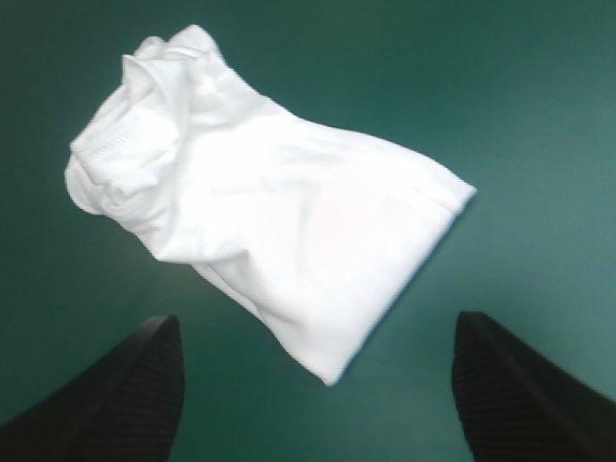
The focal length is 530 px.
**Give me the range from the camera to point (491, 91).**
12.3 inches

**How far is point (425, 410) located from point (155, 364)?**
9.1 inches

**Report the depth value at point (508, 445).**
3.7 inches

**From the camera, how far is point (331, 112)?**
13.4 inches

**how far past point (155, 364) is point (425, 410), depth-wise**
7.7 inches

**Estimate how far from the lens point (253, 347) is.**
13.3 inches

